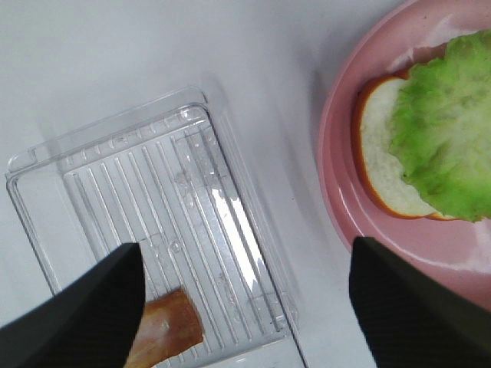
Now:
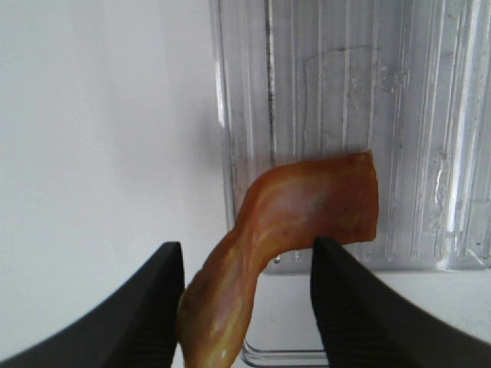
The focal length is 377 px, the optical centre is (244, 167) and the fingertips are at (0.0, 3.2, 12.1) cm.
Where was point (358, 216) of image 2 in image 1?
[188, 329]
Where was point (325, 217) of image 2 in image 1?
[171, 335]
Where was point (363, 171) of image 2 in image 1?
[180, 301]
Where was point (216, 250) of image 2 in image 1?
out of view
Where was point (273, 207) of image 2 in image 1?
[137, 338]
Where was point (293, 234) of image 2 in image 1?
[156, 352]
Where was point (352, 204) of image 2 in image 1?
[181, 322]
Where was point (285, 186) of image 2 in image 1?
[141, 324]
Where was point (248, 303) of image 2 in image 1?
out of view
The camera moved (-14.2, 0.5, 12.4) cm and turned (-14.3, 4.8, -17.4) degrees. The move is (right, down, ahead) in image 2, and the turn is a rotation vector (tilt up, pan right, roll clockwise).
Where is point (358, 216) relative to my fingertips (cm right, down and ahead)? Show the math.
In image 1: (188, 329)
Lens distortion: small
With the camera's turn undone = (188, 329) rotated by (14.3, -4.8, 17.4) degrees = (130, 203)
Shift in x = 130 - 358 = -228 px
Pixels from centre = 130 - 244 = -114 px
Depth = (focal length × move right - pixels from centre × move ahead) / shift = (377 × (-14.2) - (-114) × 12.4) / (-228) = (-5353.4 - (-1413.6)) / (-228) = -3939.8 / (-228) = 17.3 cm
Right of the camera = (x - centre x) × depth / focal length = (358 - 244) × 17.3 / 377 = 5.2 cm
Down from the camera = (y - centre y) × depth / focal length = (216 - 167) × 17.3 / 377 = 2.2 cm
From the fingertips = (right, down, depth) - fingertips = (5.2, 2.2, 17.3) - (0.0, 3.2, 12.1) = (5.2, -1.0, 5.2) cm
Between the fingers? no
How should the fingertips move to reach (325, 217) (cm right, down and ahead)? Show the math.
In image 1: (171, 335)
Lens distortion: small
With the camera's turn undone = (171, 335) rotated by (14.3, -4.8, 17.4) degrees = (113, 203)
Shift in x = 113 - 325 = -212 px
Pixels from centre = 113 - 244 = -131 px
Depth = (focal length × move right - pixels from centre × move ahead) / shift = (377 × (-14.2) - (-131) × 12.4) / (-212) = (-5353.4 - (-1624.4)) / (-212) = -3729 / (-212) = 17.6 cm
Right of the camera = (x - centre x) × depth / focal length = (325 - 244) × 17.6 / 377 = 3.8 cm
Down from the camera = (y - centre y) × depth / focal length = (217 - 167) × 17.6 / 377 = 2.3 cm
From the fingertips = (right, down, depth) - fingertips = (3.8, 2.3, 17.6) - (0.0, 3.2, 12.1) = (3.8, -0.9, 5.5) cm
Between the fingers? no
